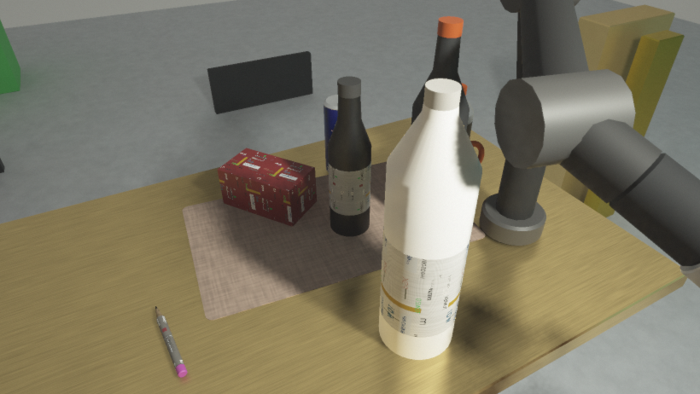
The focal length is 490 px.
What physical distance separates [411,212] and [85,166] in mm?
2366

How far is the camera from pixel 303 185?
2.410 feet

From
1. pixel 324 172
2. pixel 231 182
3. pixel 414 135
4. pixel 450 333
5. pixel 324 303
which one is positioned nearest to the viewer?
pixel 414 135

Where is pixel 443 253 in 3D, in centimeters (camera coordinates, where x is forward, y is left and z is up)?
(45.7, -8.8, -5.3)

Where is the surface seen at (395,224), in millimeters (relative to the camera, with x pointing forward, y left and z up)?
(457, -43, -26)

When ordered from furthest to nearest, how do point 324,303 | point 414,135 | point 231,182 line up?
point 231,182
point 324,303
point 414,135

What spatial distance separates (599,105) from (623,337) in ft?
4.870

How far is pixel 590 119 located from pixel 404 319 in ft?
0.907

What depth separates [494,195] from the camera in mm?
744

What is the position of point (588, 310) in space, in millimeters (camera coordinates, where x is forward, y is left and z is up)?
(606, -299, -143)

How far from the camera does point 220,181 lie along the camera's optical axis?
29.94 inches

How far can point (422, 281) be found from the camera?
47.7 centimetres

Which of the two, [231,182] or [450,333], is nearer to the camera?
[450,333]

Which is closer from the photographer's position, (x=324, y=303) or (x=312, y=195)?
(x=324, y=303)

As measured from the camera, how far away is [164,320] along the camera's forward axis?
58.8cm

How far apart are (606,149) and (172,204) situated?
0.646m

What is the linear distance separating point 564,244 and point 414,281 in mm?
338

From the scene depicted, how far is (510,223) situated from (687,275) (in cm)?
34.1

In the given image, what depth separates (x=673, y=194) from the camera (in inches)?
13.18

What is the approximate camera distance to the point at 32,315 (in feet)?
1.994

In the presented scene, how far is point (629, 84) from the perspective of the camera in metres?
1.692

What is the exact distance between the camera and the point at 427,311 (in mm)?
503
